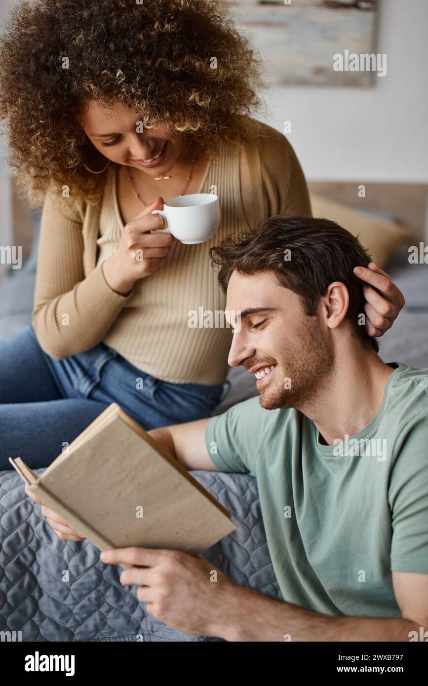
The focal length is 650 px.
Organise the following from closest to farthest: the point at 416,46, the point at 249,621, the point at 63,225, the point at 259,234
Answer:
the point at 249,621, the point at 259,234, the point at 63,225, the point at 416,46

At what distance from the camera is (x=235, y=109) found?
1291 mm

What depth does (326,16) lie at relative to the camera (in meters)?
3.03

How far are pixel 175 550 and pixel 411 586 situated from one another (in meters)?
0.33

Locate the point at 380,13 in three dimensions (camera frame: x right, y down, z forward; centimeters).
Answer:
(78, -156, 304)

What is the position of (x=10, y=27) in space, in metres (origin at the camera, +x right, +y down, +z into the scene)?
(-0.39, -0.60, 1.23)

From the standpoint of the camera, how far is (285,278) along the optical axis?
3.41ft

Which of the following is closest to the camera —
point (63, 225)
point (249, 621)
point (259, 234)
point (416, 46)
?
point (249, 621)

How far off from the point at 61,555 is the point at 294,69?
2.73 metres

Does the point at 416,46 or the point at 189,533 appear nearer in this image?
the point at 189,533

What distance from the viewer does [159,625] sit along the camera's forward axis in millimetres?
1160

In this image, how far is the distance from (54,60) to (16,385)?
0.71 meters

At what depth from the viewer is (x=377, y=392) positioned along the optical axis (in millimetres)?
1016

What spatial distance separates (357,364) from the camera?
1.03 metres

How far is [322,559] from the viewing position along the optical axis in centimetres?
102

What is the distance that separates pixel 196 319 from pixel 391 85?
235 centimetres

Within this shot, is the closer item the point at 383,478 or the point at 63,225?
the point at 383,478

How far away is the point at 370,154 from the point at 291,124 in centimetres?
43

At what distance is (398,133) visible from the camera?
3.20m

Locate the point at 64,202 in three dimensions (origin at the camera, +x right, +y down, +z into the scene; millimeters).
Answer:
(-314, -295, 1354)

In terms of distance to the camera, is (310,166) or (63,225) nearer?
(63,225)

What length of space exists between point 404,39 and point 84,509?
9.74ft

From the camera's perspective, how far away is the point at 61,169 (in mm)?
1304
